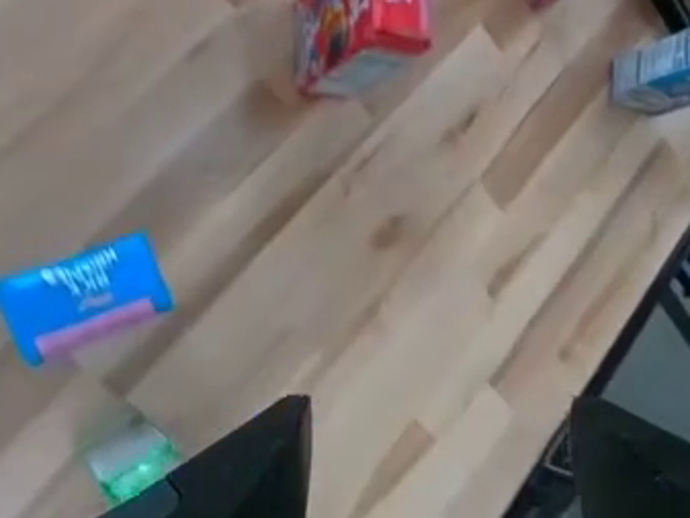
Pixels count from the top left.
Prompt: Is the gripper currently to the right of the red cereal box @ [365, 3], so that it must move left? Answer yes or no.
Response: yes

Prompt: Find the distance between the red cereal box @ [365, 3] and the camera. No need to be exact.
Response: Somewhere near 40 cm.

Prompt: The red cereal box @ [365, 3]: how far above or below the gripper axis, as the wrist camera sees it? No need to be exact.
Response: Shift 9 cm up to line up.

